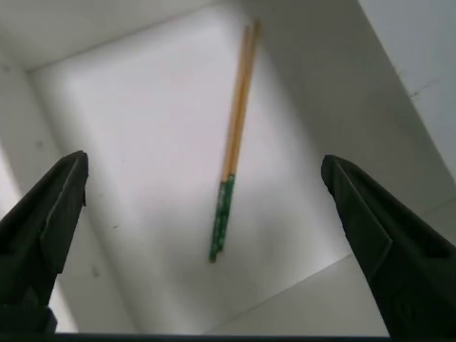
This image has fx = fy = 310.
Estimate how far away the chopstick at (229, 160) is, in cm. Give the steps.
Actual span ≈ 23.6 cm
Edge pixels: (213, 262), (252, 27)
Span in the image = √((252 - 213)² + (262 - 27)²) = 238 px
Depth = focal length × actual span / span in the image = 310 × 23.6 / 238 = 30.7 cm
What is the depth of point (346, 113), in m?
0.31
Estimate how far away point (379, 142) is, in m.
0.31
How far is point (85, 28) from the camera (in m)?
0.27
